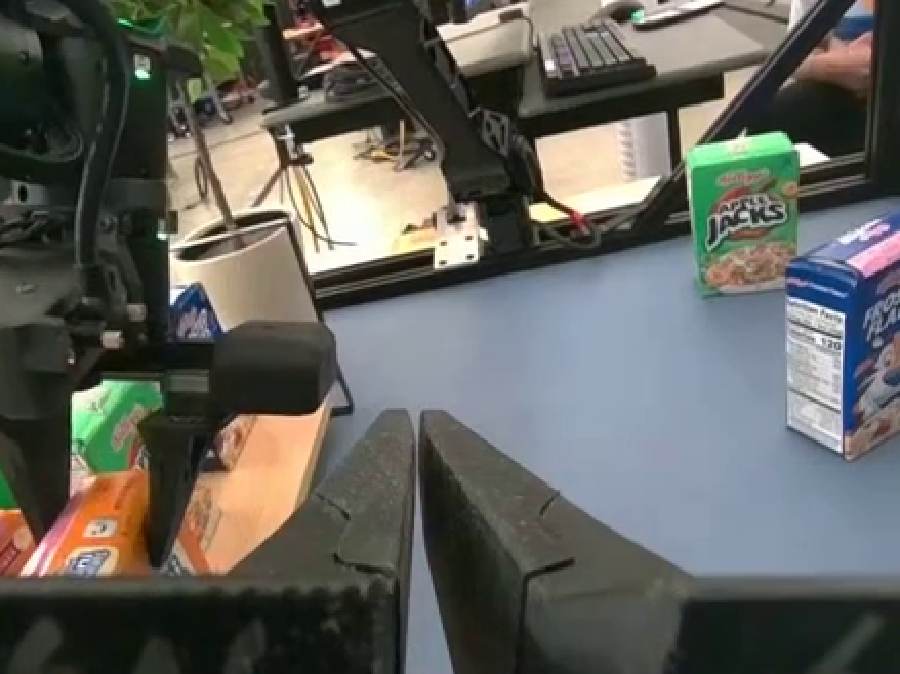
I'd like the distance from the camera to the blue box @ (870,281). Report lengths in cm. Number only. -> 33.7
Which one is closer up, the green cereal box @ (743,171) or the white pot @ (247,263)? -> green cereal box
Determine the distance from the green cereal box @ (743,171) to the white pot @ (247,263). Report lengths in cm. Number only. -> 40.8
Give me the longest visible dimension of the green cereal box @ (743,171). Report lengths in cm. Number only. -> 12.4
